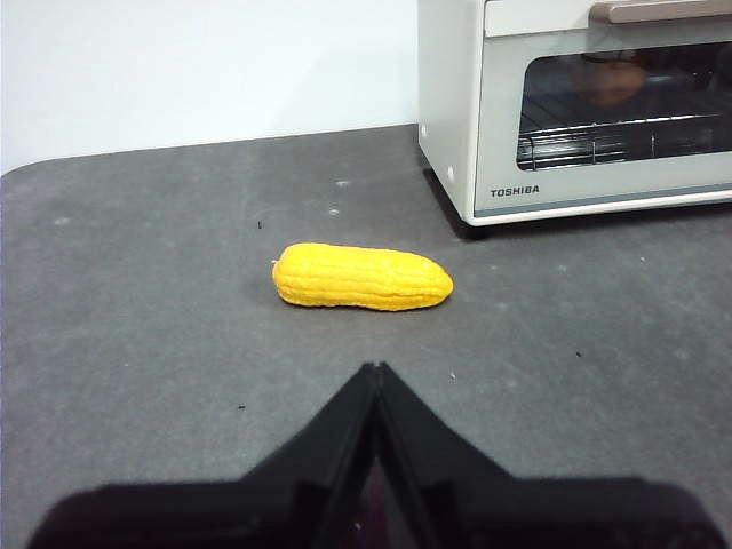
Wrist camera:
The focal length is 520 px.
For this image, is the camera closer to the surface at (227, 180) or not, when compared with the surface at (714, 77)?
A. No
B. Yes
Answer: A. No
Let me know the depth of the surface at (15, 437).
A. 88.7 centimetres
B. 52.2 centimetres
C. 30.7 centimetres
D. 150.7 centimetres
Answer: C. 30.7 centimetres
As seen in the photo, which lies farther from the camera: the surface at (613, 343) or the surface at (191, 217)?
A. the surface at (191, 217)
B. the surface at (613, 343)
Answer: A. the surface at (191, 217)
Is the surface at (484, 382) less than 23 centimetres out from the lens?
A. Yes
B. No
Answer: B. No
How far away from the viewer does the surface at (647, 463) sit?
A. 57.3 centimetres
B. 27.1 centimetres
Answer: B. 27.1 centimetres
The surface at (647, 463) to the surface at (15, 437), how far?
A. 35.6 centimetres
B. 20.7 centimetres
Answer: A. 35.6 centimetres
